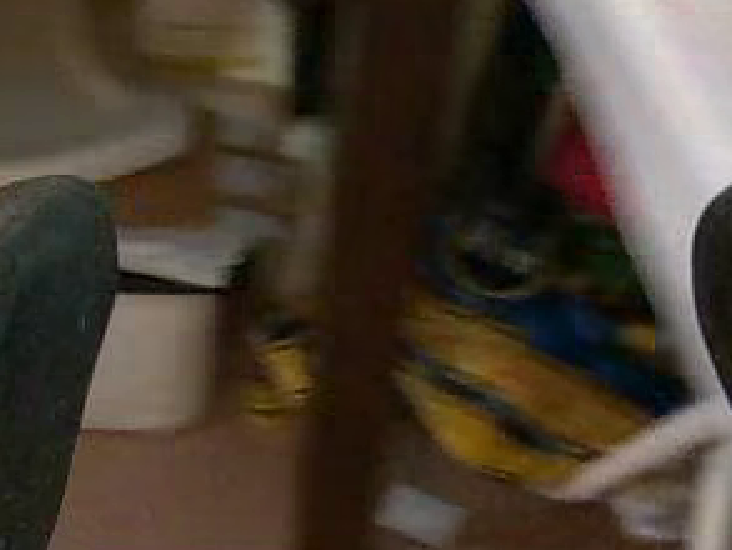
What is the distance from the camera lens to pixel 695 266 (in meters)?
0.10

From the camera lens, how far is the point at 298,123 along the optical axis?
1.00 metres

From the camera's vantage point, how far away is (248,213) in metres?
0.90

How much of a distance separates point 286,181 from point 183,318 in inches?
6.16

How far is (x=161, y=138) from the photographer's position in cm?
92.2

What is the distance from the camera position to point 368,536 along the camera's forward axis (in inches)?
33.51

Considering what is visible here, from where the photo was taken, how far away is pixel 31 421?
7.8cm

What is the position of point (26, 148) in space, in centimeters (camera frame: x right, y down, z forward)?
(-29.8, -11.1, 87.7)

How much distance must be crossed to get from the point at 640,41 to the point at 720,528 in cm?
48.7

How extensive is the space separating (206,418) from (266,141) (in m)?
0.29

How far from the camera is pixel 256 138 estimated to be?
3.206ft

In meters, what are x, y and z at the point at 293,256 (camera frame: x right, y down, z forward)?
(-0.068, -0.019, 0.951)

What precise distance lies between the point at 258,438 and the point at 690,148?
82.0 centimetres

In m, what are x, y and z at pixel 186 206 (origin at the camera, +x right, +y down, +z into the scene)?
(-0.160, -0.062, 0.897)

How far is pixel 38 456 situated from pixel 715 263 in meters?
0.06

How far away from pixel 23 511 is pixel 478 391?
0.82 m

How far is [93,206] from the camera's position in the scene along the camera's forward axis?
0.318 feet

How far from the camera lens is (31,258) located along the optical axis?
0.08 m
